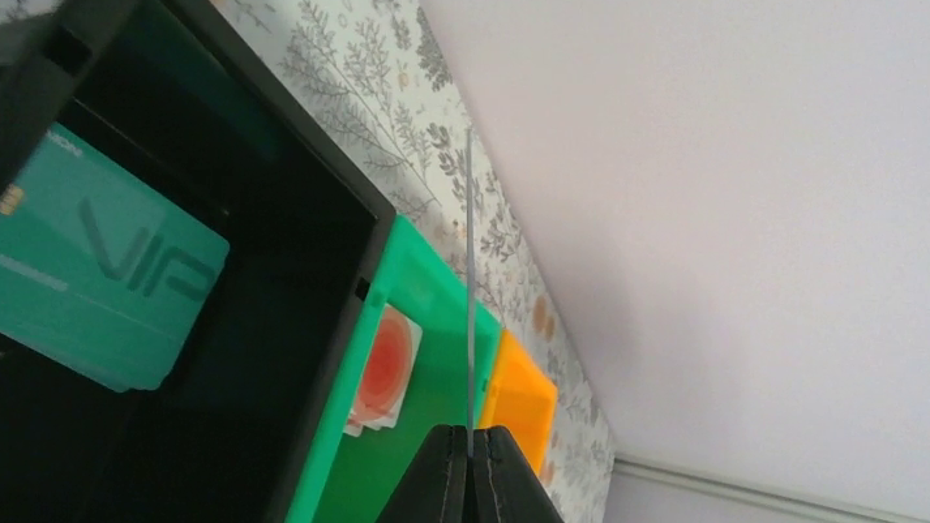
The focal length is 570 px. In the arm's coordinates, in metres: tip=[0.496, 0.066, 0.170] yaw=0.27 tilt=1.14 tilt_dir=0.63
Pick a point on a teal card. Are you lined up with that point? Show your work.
Teal card: pixel (86, 270)
Where the gripper would land if lowered vertically: (3, 348)
Error right in the picture ≈ 0.017 m
Error up in the picture ≈ 0.021 m
Picture right, in the arm's axes = (cos(yaw), sin(yaw)) = (cos(0.27), sin(0.27)) = (0.964, 0.267)
Picture up, in the arm's axes = (-sin(yaw), cos(yaw)) = (-0.267, 0.964)
Move = error right × picture right + error up × picture up = 0.017 × (0.964, 0.267) + 0.021 × (-0.267, 0.964) = (0.011, 0.025) m
Target = tip + move = (0.496, 0.066) + (0.011, 0.025) = (0.507, 0.091) m
Distance to move = √(0.011² + 0.025²) = 0.027 m
Lined up (within 0.02 m)? 0.027 ≥ 0.02, so no
